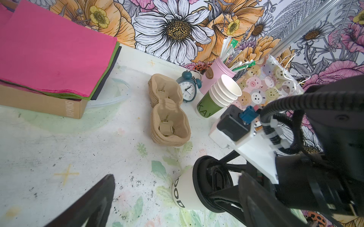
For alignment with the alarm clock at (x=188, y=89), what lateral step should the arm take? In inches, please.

Right by 2 in.

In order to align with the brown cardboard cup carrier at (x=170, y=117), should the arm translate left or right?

Left.

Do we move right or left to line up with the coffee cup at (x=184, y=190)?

Right.

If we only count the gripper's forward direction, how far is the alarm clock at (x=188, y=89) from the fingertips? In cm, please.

39 cm.

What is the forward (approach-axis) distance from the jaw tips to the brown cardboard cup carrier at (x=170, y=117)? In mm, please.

256 mm.

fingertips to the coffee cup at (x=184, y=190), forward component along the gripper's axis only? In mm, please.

96 mm.

